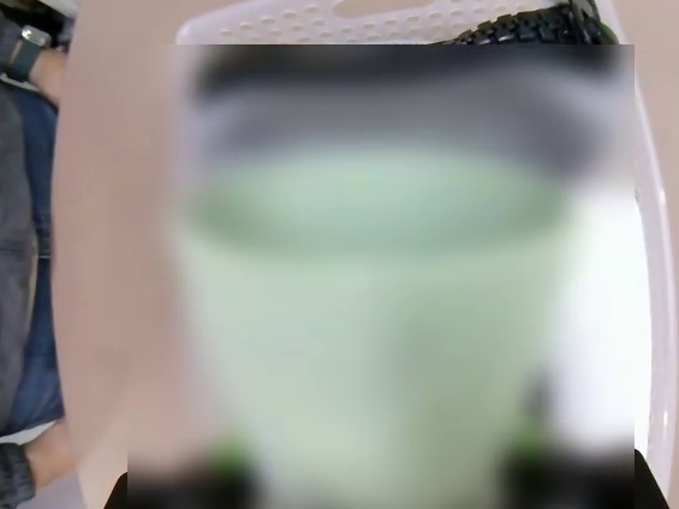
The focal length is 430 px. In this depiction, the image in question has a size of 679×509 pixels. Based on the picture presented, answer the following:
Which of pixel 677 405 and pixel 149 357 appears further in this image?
pixel 149 357

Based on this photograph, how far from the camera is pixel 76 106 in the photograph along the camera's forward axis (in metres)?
0.314

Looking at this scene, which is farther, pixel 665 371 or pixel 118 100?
pixel 118 100

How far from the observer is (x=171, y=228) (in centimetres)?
28.1

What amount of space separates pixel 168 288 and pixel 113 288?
54 millimetres

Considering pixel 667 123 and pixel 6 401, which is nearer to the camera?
pixel 667 123

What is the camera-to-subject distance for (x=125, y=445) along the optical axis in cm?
28.7

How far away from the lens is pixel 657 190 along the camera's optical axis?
20.8 cm

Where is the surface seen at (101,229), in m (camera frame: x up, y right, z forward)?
(0.021, -0.182, 0.298)

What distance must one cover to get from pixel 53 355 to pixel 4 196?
151 millimetres

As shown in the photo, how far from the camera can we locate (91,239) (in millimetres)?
300

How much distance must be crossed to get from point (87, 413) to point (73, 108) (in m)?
0.258

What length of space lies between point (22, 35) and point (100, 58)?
10.6 centimetres

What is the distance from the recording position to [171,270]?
27.9 centimetres

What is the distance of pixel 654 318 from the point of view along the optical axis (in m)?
0.205

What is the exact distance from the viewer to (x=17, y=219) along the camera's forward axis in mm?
278

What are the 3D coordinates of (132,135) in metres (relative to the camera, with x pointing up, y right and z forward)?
(0.092, -0.155, 0.294)
